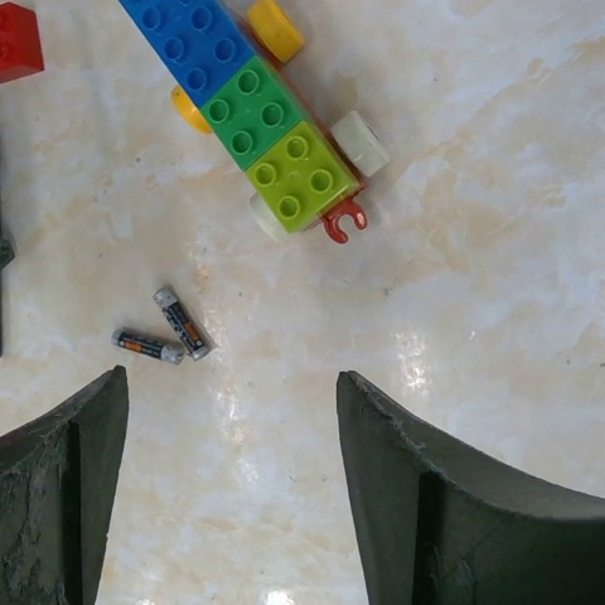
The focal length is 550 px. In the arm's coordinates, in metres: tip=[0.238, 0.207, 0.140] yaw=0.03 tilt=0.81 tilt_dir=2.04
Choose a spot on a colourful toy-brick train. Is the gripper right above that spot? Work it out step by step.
Colourful toy-brick train: pixel (221, 53)
Where the gripper would land: (344, 312)
Gap right in the picture ≈ -0.039 m
Gap up in the picture ≈ 0.109 m
Picture right, in the arm's axes = (cos(yaw), sin(yaw)) = (cos(0.03), sin(0.03)) = (1.000, 0.030)
Picture up, in the arm's axes = (-sin(yaw), cos(yaw)) = (-0.030, 1.000)
Move = gap right · picture right + gap up · picture up = -0.039 · (1.000, 0.030) + 0.109 · (-0.030, 1.000) = (-0.042, 0.108) m
New position = tip + move = (0.238, 0.207) + (-0.042, 0.108) = (0.196, 0.315) m
Distance to move = √((-0.042)² + 0.108²) = 0.116 m
Lined up (within 0.02 m)? 0.116 ≥ 0.02, so no
